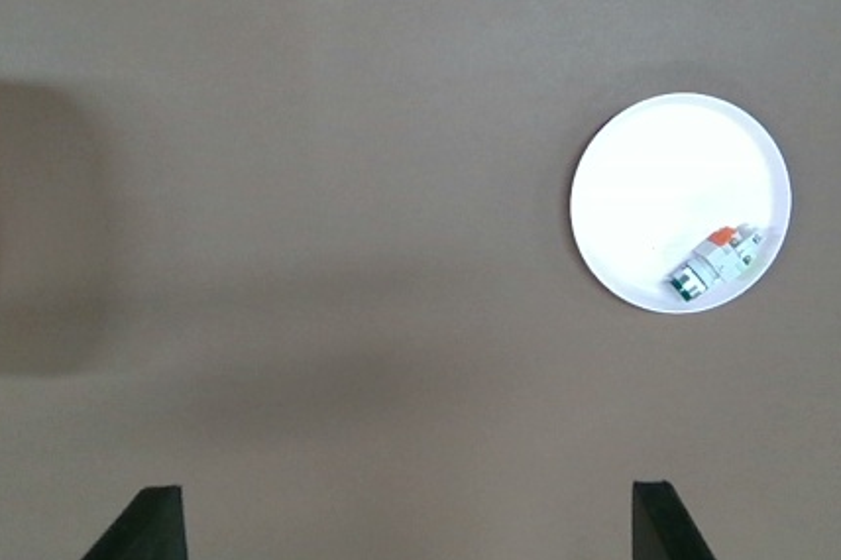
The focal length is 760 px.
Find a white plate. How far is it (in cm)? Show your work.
Location: (682, 168)
Endpoints: (570, 203), (790, 203)
Apparent span = 790 - 570 = 220 px
Physical span ≈ 18.5 cm
Depth = focal length * physical span / apparent span = 760 * 18.5 / 220 = 63.9 cm
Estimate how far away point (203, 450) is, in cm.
67.7
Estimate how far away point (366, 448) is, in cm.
67.6
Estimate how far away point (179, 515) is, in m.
0.151
